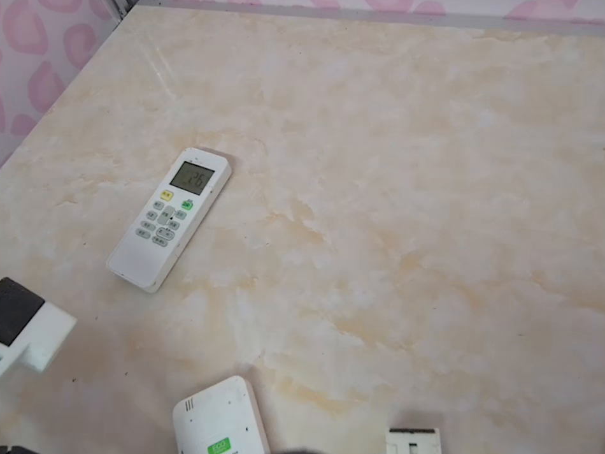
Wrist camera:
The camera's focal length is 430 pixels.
Estimate the physical length of the wide white remote control at (153, 242) from the picture.
(A) 5 inches
(B) 11 inches
(A)
Tell me the distance from the camera to the wide white remote control at (153, 242).
(A) 14 inches
(B) 7 inches
(C) 3 inches
(A)
How far back from the lens is the display at (191, 178)?
(A) 27 inches
(B) 15 inches
(B)
